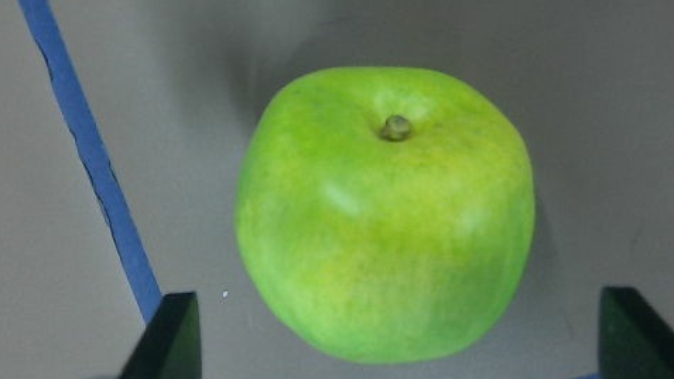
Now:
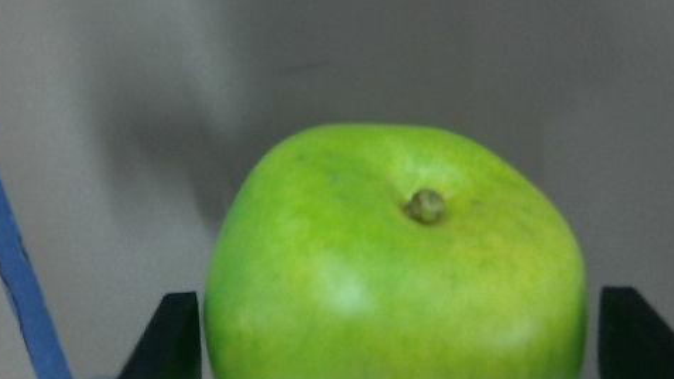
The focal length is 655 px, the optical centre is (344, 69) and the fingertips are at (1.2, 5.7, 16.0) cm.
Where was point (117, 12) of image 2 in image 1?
out of view
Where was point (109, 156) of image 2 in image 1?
[180, 95]
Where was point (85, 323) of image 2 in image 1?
[163, 230]
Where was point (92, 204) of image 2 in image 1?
[167, 134]
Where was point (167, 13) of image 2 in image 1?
out of view
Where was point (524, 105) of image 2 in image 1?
[525, 50]
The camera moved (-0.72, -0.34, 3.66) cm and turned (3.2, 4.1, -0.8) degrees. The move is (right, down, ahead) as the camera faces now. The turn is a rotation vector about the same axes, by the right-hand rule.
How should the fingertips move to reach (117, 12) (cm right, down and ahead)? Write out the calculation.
Same point in image 1: out of view, so can't triangulate
Estimated depth ≈ 17.9 cm
Right of the camera = (x - centre x) * depth / focal length = (117 - 344) * 17.9 / 655 = -6.2 cm
Down from the camera = (y - centre y) * depth / focal length = (12 - 69) * 17.9 / 655 = -1.6 cm
From the fingertips = (right, down, depth) - fingertips = (-6.2, -1.6, 17.9) - (1.2, 5.7, 16.0) = (-7.4, -7.3, 1.9) cm
Would the fingertips close on that exact spot? no
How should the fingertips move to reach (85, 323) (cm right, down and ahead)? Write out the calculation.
Same point in image 1: (163, 230)
Lens distortion: small
Without the rotation = (163, 230) rotated by (-3.2, -4.1, 0.8) degrees = (106, 271)
Parallax in y = 271 - 323 = -52 px
Pixels from centre = 271 - 69 = 202 px
Depth = (focal length * move down - pixels from centre * move ahead) / parallax = (655 * (-0.34) - 202 * 3.66) / (-52) = (-222.7 - 739.32) / (-52) = -962.02 / (-52) = 18.5 cm
Right of the camera = (x - centre x) * depth / focal length = (85 - 344) * 18.5 / 655 = -7.3 cm
Down from the camera = (y - centre y) * depth / focal length = (323 - 69) * 18.5 / 655 = 7.2 cm
From the fingertips = (right, down, depth) - fingertips = (-7.3, 7.2, 18.5) - (1.2, 5.7, 16.0) = (-8.5, 1.5, 2.5) cm
Would the fingertips close on that exact spot? no
